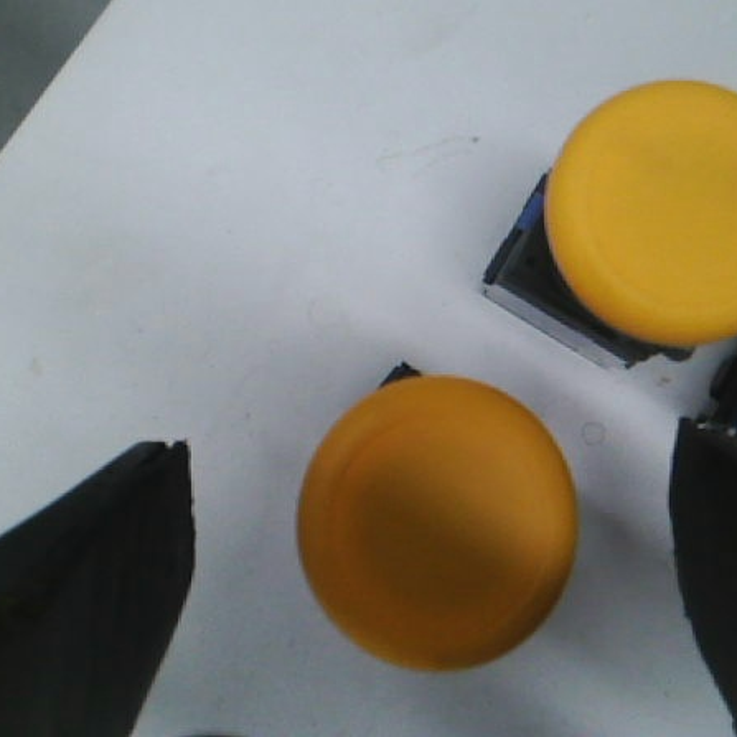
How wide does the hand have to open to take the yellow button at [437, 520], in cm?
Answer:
about 3.8 cm
